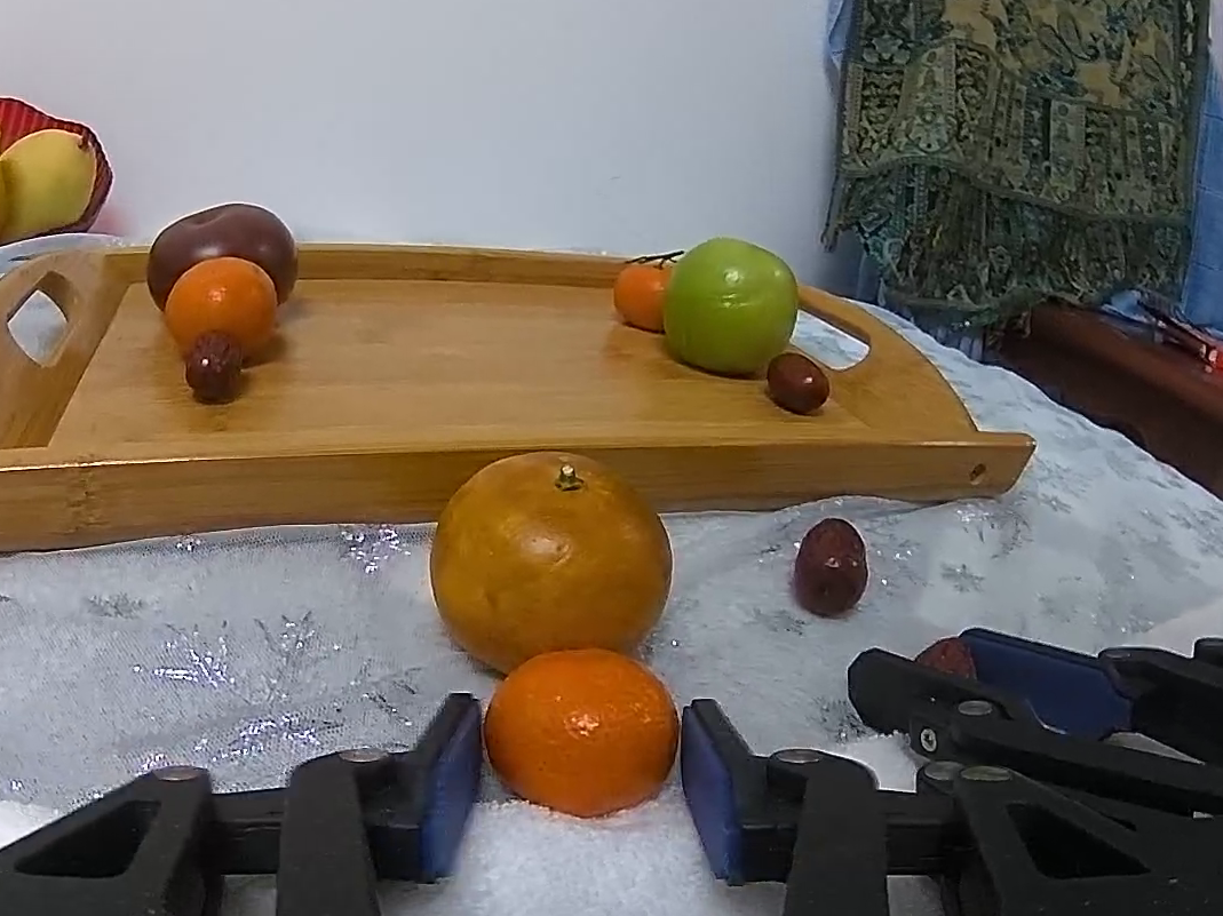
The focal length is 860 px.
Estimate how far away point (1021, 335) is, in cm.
78.5
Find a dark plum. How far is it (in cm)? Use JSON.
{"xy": [225, 241], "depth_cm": 31.3}
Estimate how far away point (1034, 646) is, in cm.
19.0
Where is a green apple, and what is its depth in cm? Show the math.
Pixel: (728, 304)
Edges: (662, 294), (796, 321)
Size in pixels = sqrt((796 - 662)^2 + (321 - 294)^2) = 137 px
True size: about 5.8 cm
Depth = focal length * true size / size in pixels = 860 * 5.8 / 137 = 36.4 cm
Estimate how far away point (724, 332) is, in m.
0.35
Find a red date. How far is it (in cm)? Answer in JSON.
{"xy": [214, 367], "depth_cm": 25.6}
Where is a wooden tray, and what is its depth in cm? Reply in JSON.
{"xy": [410, 487], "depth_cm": 21.7}
